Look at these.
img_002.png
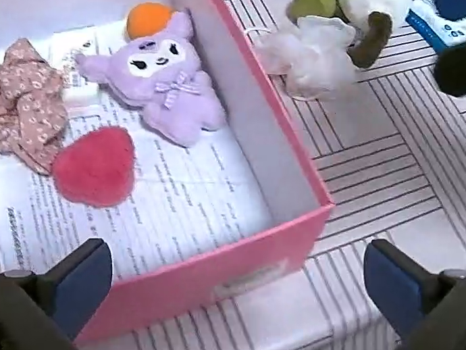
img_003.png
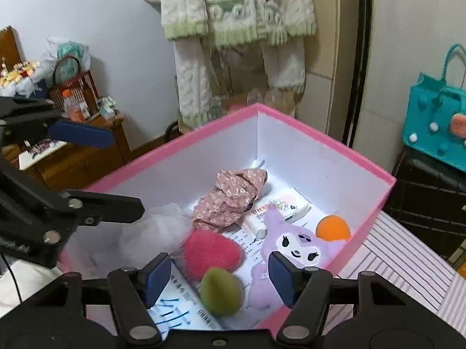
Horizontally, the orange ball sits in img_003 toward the right.
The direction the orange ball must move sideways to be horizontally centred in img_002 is right.
